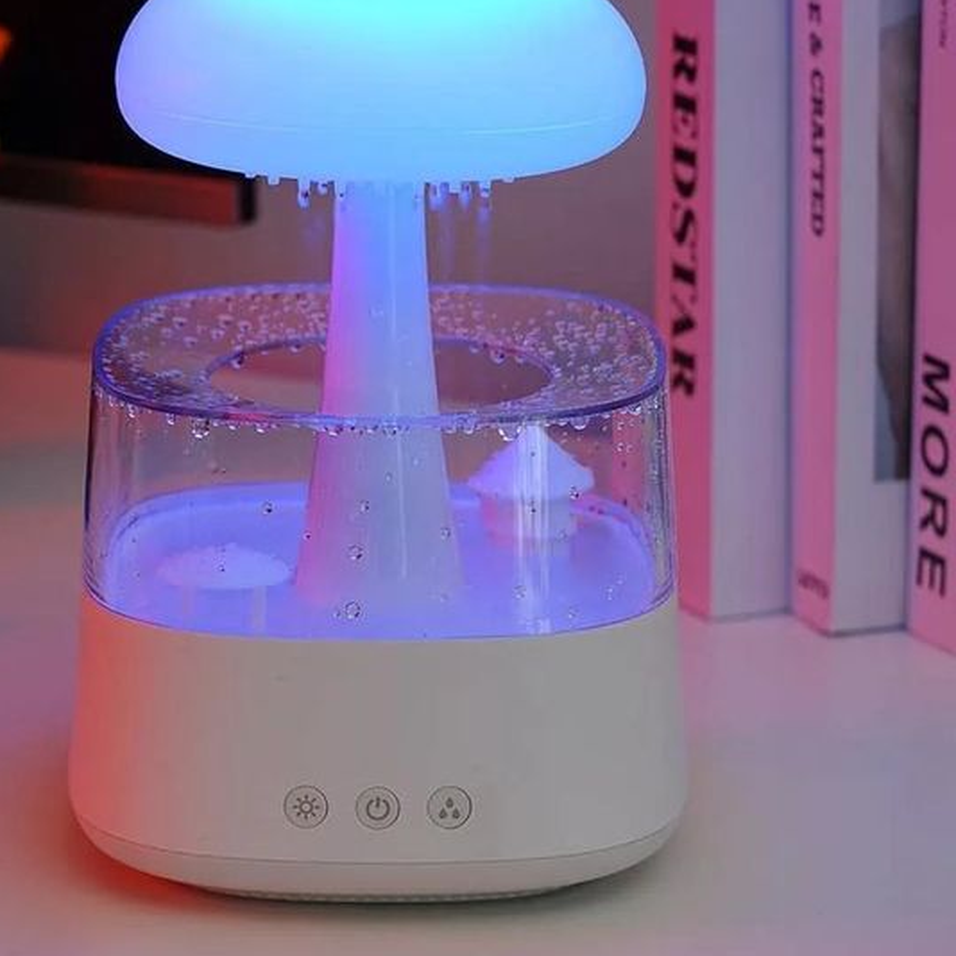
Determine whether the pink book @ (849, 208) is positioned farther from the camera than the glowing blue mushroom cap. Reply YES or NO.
YES

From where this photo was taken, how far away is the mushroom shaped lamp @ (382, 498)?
38.1 in

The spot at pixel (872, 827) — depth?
39.5 in

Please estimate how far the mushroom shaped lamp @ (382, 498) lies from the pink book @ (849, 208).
7.8 in

